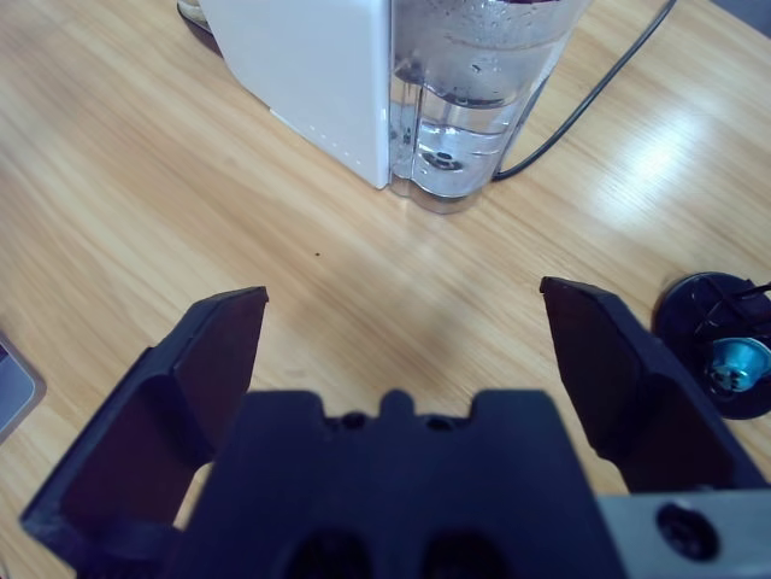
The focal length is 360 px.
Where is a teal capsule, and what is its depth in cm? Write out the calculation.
Location: (728, 355)
Edge pixels: (737, 338), (737, 392)
Span in pixels = 392 − 338 = 54 px
Real span ≈ 3.5 cm
Depth = focal length × real span ÷ span in pixels = 360 × 3.5 ÷ 54 = 23.3 cm
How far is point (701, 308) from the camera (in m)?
0.26
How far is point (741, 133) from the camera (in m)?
0.32
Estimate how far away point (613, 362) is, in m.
0.08
